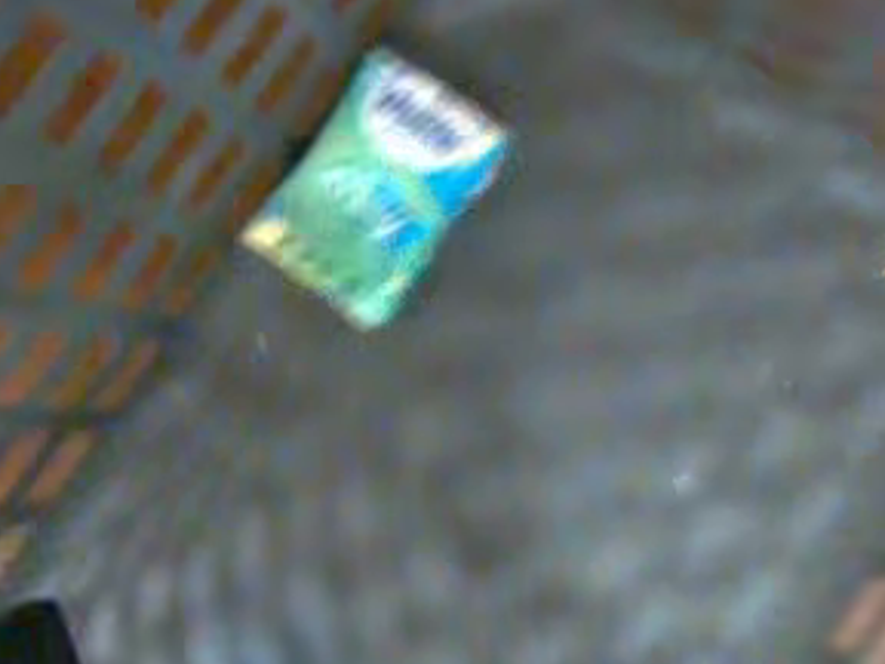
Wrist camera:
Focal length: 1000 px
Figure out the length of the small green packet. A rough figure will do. Estimated 0.08 m.
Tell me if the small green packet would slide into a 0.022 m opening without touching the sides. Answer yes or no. No.
